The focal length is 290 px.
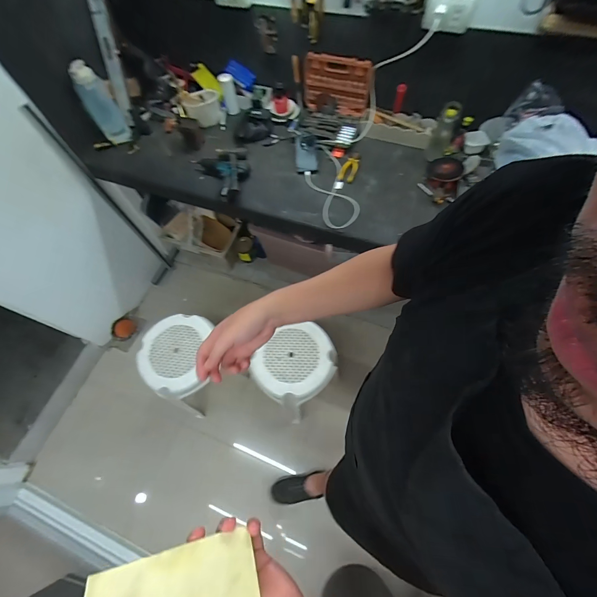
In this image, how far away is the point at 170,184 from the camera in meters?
1.125

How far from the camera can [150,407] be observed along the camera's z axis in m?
1.591

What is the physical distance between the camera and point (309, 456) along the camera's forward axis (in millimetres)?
1356

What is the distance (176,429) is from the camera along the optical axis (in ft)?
5.028

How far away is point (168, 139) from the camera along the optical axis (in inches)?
47.90

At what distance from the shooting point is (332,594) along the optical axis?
1043 mm

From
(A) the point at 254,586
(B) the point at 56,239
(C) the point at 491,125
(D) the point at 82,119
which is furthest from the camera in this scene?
(B) the point at 56,239

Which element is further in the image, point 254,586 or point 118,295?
point 118,295

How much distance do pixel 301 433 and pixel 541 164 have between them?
140.6 centimetres

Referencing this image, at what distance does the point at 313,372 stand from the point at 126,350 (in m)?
1.154

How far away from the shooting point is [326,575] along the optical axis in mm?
1226

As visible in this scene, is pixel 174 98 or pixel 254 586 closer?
pixel 254 586

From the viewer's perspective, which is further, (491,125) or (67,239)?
(67,239)

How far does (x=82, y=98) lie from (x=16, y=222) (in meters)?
0.530

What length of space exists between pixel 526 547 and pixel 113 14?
169.4cm

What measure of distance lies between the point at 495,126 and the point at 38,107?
157.4cm

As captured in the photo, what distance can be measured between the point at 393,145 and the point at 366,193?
10.02 inches

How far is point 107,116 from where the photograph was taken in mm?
1182

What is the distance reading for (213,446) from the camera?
1.450 metres

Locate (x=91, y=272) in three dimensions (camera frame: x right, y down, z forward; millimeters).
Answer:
(-1021, -129, 1442)

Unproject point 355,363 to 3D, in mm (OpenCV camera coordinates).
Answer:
(293, 337, 1504)

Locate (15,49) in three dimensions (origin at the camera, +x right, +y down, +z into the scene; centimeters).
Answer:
(-87.9, -77.2, 90.7)

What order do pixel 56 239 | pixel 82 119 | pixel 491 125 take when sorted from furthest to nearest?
1. pixel 56 239
2. pixel 82 119
3. pixel 491 125
